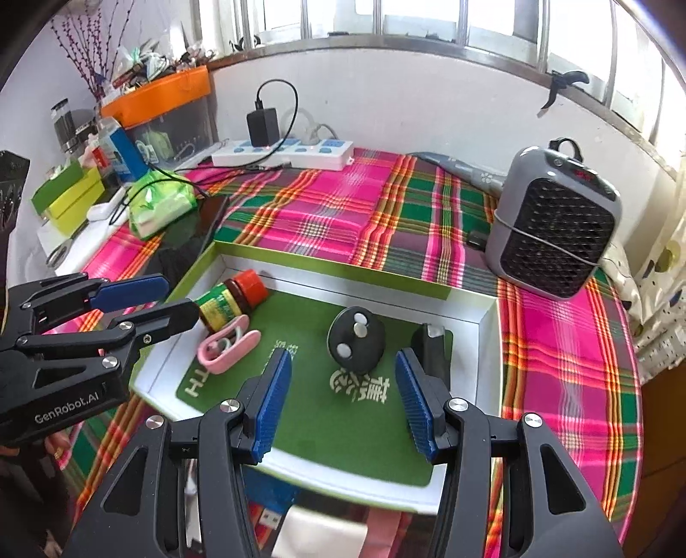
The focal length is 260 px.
Operator: What distance is the spot at (213,354) from the camera at? Answer in a sentence.
Robot: I'd say 17.0 cm.
Operator: closer to camera: the bottle at (231,298) or the black block at (433,350)? Tell me briefly.
Robot: Looks like the black block.
Operator: farther from camera: the spot at (467,150) than the black disc at (355,345)?
Robot: yes
Operator: Camera-to-clip at (227,348) range? Answer in a sentence.
Robot: The camera is 16.9 cm from the clip at (227,348).
Operator: Estimate how far from the lens the spot at (462,431) is. Tell me briefly.
Robot: Estimated at 6.4 cm.
